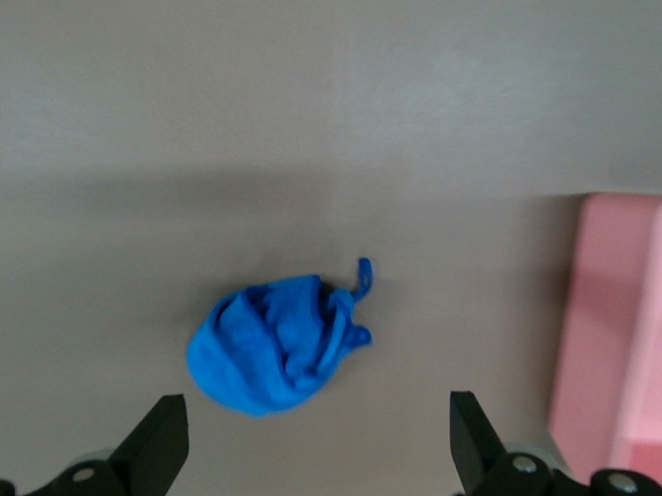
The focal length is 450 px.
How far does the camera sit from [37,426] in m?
0.40

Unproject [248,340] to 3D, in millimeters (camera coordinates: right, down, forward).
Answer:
(-63, 71, 347)

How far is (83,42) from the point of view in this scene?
325mm

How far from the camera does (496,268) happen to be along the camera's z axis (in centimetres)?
35.6

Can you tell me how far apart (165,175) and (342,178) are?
0.448 ft

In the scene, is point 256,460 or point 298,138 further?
point 256,460

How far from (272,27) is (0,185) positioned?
0.795ft

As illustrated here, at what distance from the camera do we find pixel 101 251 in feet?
1.18

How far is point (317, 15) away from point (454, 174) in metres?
0.15

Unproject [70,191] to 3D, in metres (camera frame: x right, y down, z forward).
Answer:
(-0.202, -0.044, 0.350)

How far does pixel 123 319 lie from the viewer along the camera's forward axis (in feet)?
1.23

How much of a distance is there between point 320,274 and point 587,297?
205 millimetres

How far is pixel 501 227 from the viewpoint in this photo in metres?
0.35

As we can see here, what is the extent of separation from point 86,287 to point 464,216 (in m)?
0.31

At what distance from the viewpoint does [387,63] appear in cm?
32.3

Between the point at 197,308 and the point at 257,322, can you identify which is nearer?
the point at 257,322

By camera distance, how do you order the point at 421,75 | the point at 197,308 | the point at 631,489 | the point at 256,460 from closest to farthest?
the point at 631,489 < the point at 421,75 < the point at 197,308 < the point at 256,460

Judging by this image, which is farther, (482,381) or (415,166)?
(482,381)

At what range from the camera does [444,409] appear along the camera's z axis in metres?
0.39

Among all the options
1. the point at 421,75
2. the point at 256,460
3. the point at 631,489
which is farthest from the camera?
the point at 256,460

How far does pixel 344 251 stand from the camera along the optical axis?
35.8 cm

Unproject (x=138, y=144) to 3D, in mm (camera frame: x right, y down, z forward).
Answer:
(-146, -79, 341)

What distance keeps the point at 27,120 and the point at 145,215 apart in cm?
11.0
